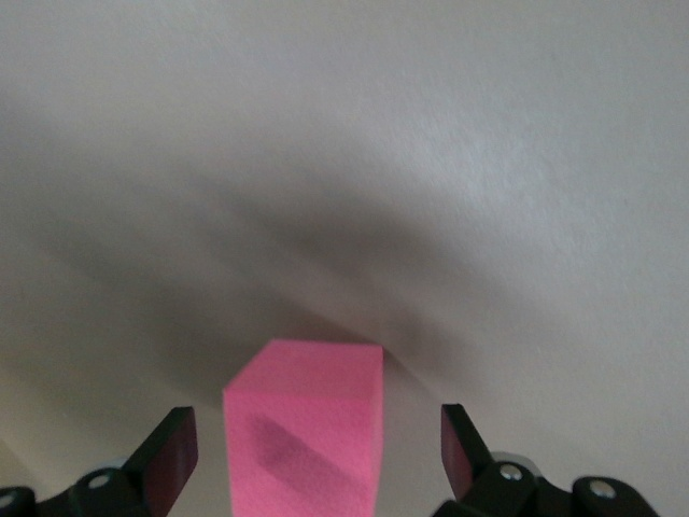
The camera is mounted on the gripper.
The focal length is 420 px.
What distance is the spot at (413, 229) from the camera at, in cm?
20.1 centimetres

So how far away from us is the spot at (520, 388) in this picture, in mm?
205 millimetres

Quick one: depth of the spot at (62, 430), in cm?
25.4 centimetres

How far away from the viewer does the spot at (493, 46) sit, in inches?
7.2 inches

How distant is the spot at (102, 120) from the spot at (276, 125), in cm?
9.5 centimetres

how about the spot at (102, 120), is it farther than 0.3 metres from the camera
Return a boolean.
false

